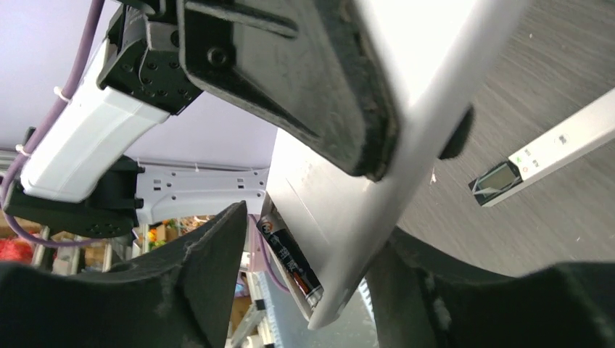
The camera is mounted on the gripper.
<question>What margin of depth does point (561, 176) have over point (340, 180)?</question>
<answer>0.210 metres</answer>
<question>Which lies at a shorter distance from the camera: point (385, 297) or point (166, 177)?</question>
<answer>point (385, 297)</answer>
<question>I'd like the distance from the camera to point (73, 134).</question>
<answer>0.251 metres</answer>
<question>Depth estimate for point (598, 249), please.</question>
<answer>0.268 metres</answer>
<question>I'd like the distance from the camera to point (540, 221).</question>
<answer>0.307 metres</answer>
